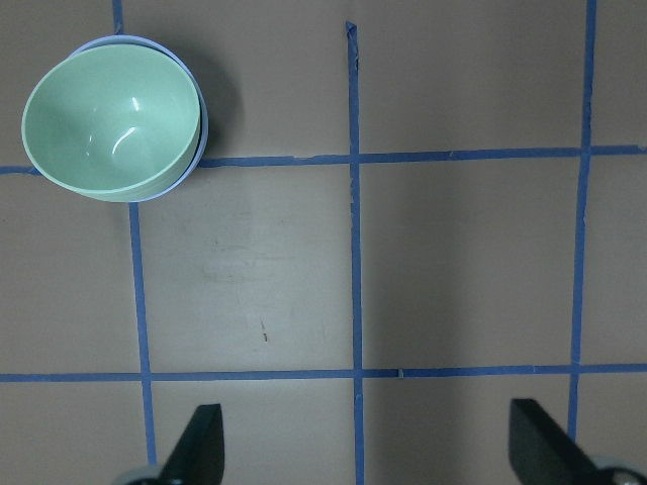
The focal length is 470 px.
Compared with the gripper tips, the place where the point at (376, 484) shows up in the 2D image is lower.
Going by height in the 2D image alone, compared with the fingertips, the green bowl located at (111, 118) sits higher.
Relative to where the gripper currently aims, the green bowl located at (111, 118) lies 23.4 cm left and 14.9 cm up.
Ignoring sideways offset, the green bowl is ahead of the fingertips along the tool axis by 33.5 cm.
